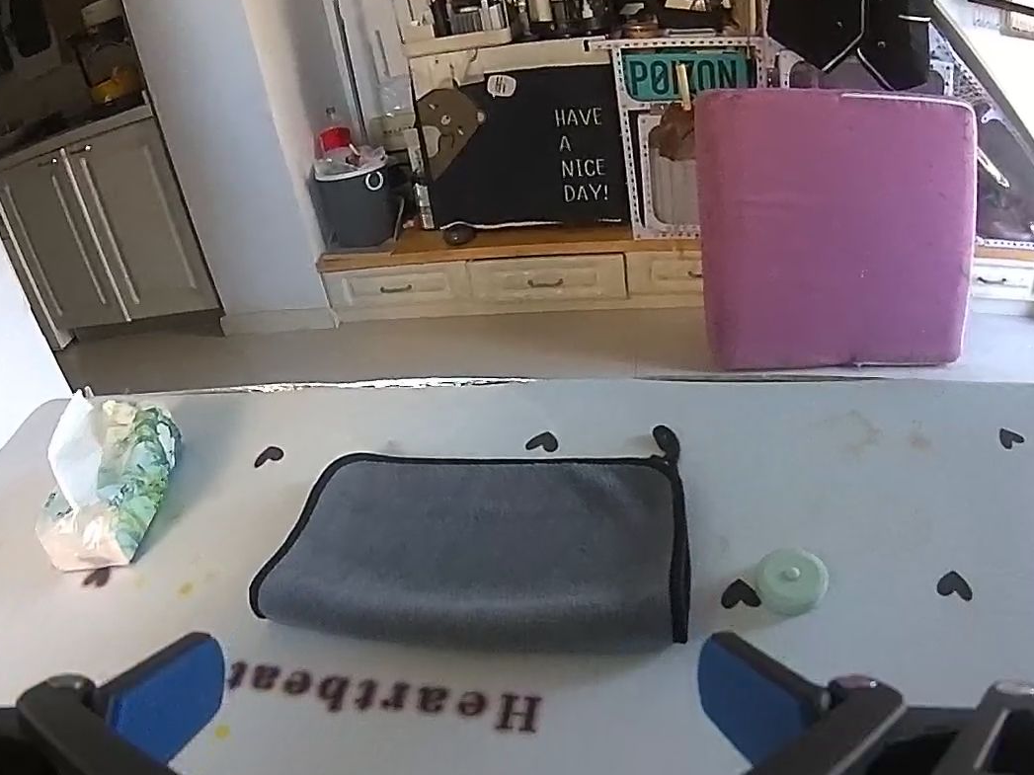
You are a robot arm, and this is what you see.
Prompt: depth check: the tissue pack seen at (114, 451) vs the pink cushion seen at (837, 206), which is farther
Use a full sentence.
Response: From the camera's viewpoint, the farther of the tissue pack seen at (114, 451) and the pink cushion seen at (837, 206) is the pink cushion.

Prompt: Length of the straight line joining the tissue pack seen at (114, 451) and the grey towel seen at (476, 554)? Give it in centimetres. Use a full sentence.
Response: The distance separating the tissue pack seen at (114, 451) and the grey towel seen at (476, 554) is roughly 35.6 centimetres.

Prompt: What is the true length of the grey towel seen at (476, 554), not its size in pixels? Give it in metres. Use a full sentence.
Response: The object referred to as the grey towel seen at (476, 554) is roughly 0.307 metres long.

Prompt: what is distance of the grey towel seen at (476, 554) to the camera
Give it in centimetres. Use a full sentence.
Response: From the lens, the grey towel seen at (476, 554) is about 53.4 centimetres away.

